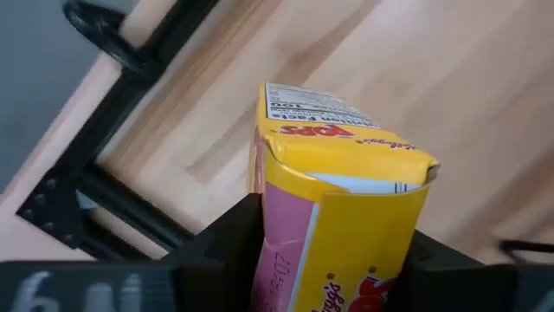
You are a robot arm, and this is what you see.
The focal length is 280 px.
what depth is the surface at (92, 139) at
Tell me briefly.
Close to 242 mm.

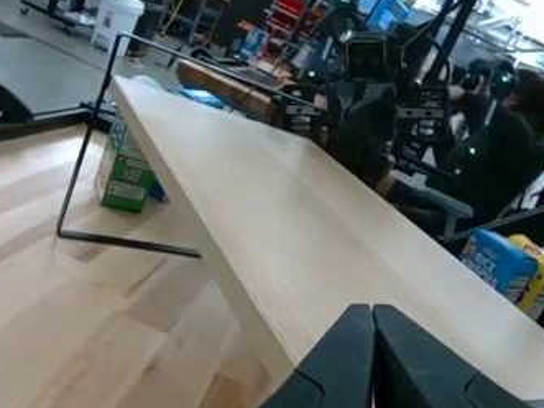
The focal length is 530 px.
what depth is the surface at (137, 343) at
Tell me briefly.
Close to 384 mm.

